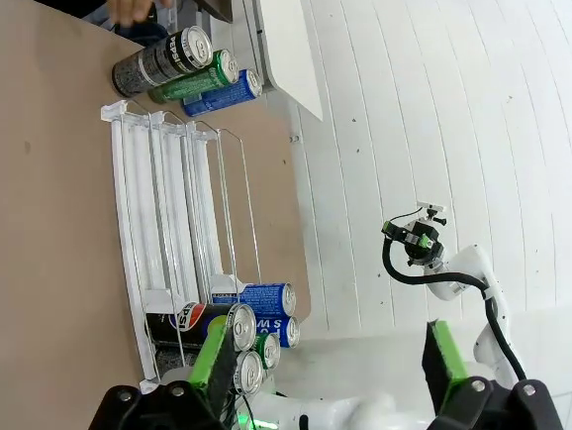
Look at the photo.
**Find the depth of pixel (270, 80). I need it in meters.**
1.06 m

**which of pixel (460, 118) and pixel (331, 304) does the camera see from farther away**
pixel (331, 304)

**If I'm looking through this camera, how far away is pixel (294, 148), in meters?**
2.07 m

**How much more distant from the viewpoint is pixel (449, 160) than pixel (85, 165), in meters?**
1.39 m

